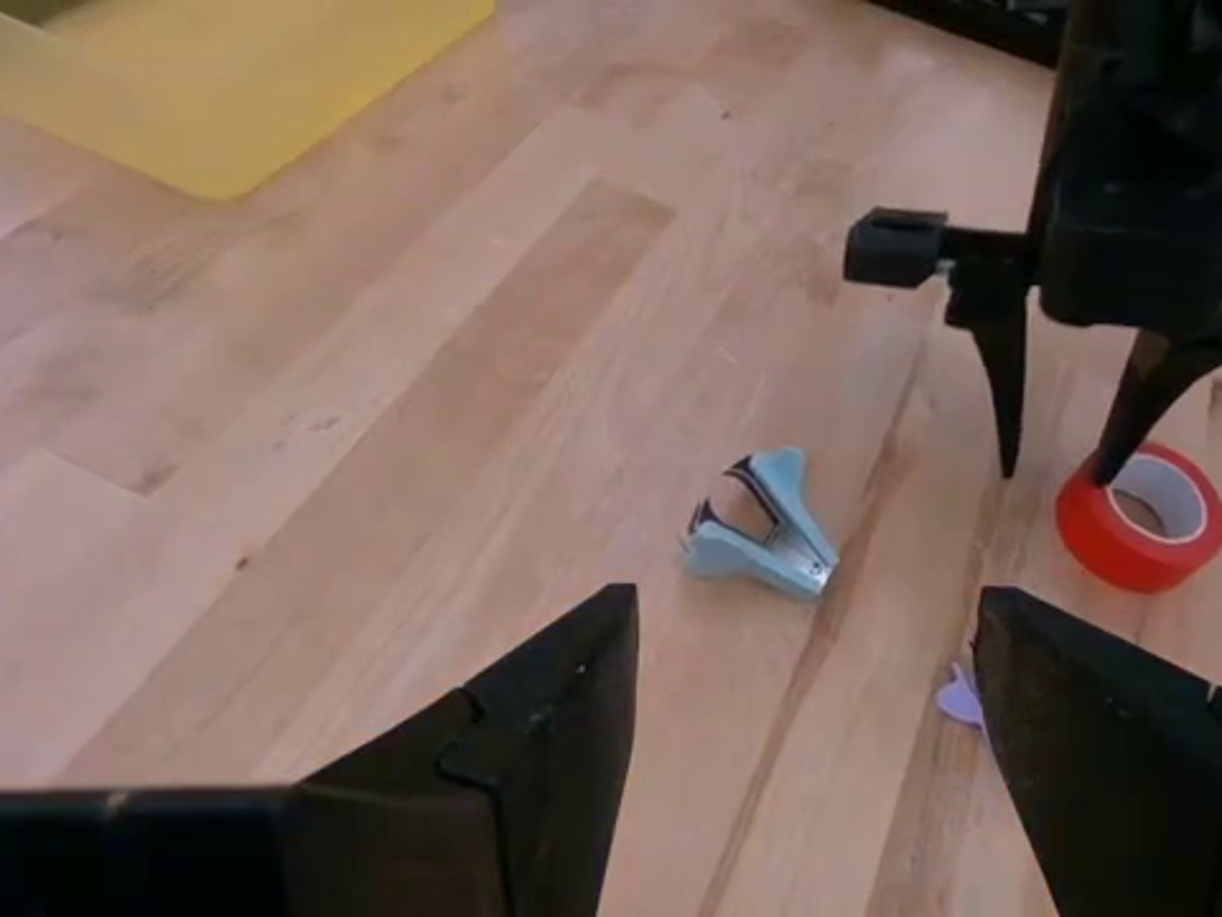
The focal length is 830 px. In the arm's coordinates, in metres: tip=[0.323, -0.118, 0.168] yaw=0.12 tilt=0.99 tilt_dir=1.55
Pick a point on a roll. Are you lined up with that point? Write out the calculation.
Roll: at (1139, 559)
Where the gripper would land if it went straight down: (639, 859)
Error right in the image ≈ 0.182 m
Error up in the image ≈ 0.107 m
Image right, in the arm's axes = (cos(yaw), sin(yaw)) = (cos(0.12), sin(0.12)) = (0.993, 0.120)
Image up, in the arm's axes = (-sin(yaw), cos(yaw)) = (-0.120, 0.993)
Move = error right × image right + error up × image up = 0.182 × (0.993, 0.120) + 0.107 × (-0.120, 0.993) = (0.168, 0.128) m
Goal = tip + move = (0.323, -0.118) + (0.168, 0.128) = (0.491, 0.010) m
Length of the move = √(0.168² + 0.128²) = 0.211 m
Lined up (within 0.02 m)? 0.211 ≥ 0.02, so no
